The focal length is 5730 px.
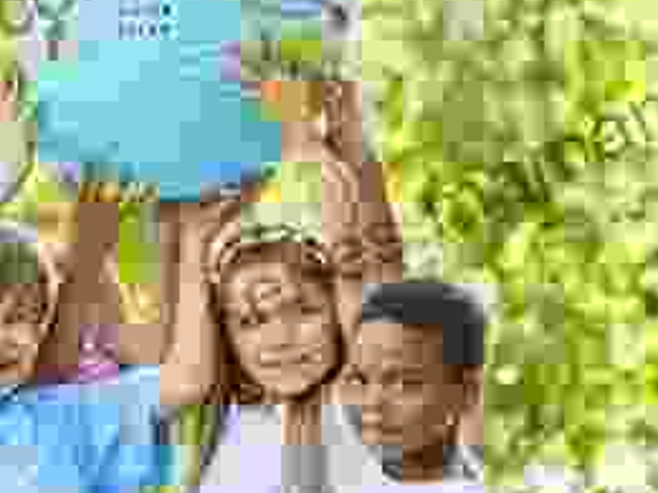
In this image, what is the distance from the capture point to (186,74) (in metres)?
8.02

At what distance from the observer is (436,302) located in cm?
791

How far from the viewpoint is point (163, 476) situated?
26.6 ft

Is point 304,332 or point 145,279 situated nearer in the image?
point 304,332

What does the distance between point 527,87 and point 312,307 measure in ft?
9.92

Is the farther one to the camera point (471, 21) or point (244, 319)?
point (471, 21)

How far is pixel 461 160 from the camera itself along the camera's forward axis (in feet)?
35.5

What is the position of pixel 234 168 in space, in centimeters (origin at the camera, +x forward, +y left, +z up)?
(807, 13, 11)

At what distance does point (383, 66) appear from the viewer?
35.5 feet

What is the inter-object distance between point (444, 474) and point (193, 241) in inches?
19.1

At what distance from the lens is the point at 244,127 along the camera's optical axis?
8.05 meters

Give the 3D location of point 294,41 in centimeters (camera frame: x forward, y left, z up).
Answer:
(813, 5, 29)

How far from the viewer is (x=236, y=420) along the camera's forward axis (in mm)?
7988

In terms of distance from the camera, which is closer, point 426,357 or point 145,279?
point 426,357

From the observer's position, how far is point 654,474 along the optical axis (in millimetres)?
10703

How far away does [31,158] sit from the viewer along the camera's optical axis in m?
8.09

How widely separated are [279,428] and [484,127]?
9.68 feet

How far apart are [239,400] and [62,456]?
0.89ft

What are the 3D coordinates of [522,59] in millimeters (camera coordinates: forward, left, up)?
(10901, -367, 355)

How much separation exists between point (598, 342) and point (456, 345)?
2842mm

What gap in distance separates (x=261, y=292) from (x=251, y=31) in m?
0.42
